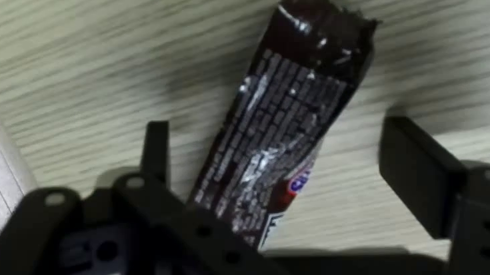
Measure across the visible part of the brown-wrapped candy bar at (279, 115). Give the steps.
True size ≈ 2.8 cm
Endpoints: (236, 93), (323, 137)
Size in pixels = √((323 - 236)² + (137 - 93)²) = 97 px
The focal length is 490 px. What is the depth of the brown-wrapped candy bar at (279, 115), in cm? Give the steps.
Distance = focal length · true size / size in pixels = 490 · 2.8 / 97 = 14.1 cm
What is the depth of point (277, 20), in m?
0.135
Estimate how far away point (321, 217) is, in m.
0.183
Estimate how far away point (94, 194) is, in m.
0.125
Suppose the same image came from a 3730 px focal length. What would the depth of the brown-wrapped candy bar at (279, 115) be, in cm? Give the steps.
Distance = focal length · true size / size in pixels = 3730 · 2.8 / 97 = 107.7 cm
